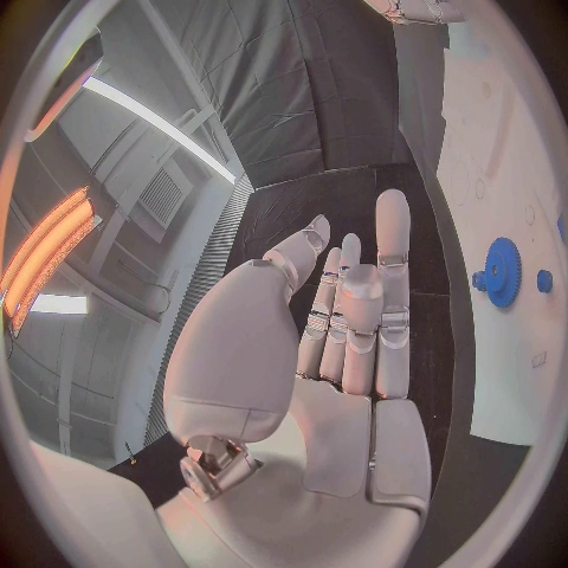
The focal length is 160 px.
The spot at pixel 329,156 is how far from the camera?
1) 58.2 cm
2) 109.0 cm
2) 109.0 cm
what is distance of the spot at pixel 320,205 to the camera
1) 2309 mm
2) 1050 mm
2) 1050 mm
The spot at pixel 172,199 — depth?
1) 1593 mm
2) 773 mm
1) 1593 mm
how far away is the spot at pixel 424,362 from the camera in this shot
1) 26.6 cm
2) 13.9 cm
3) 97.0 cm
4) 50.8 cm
4) 50.8 cm
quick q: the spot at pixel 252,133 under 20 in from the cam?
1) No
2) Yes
1) No
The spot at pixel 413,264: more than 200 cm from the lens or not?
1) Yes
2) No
2) No
